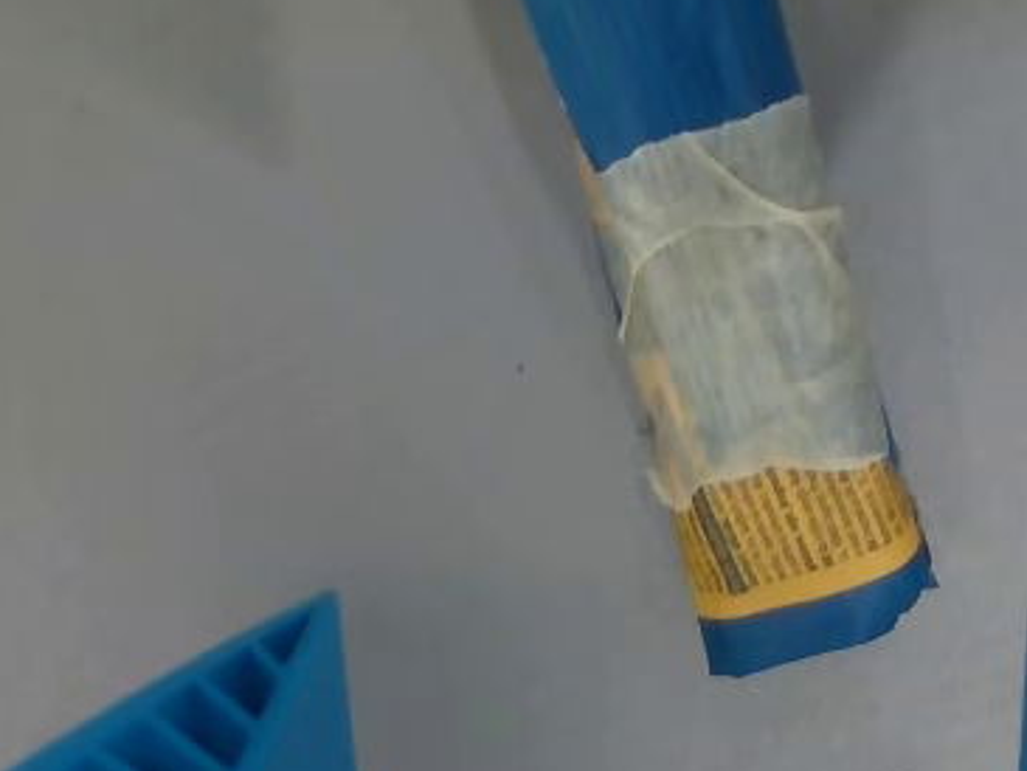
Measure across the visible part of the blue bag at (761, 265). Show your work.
True size ≈ 3.6 cm
Endpoints: (616, 306), (841, 243)
Size in the image = √((841 − 616)² + (306 − 243)²) = 234 px
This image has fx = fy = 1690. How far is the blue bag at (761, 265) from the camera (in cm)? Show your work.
Distance = focal length × true size / size in the image = 1690 × 3.6 / 234 = 26.0 cm
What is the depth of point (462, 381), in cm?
28.9
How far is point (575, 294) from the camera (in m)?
0.28
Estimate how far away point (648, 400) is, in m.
0.28
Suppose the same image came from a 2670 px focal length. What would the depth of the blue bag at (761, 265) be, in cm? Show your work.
Distance = focal length × true size / size in the image = 2670 × 3.6 / 234 = 41.1 cm
